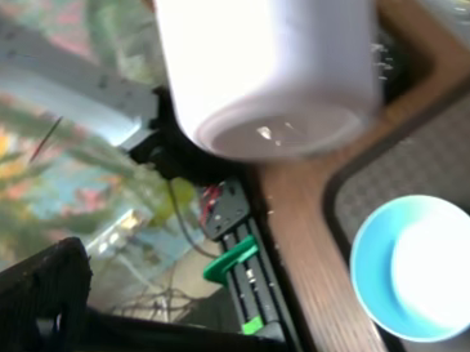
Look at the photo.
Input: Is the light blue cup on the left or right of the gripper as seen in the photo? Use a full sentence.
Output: With the gripper as reference, the light blue cup sits to the right.
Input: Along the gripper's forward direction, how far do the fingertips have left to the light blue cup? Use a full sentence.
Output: The forward distance from the fingertips along the gripper's axis to the light blue cup is 23.3 cm.
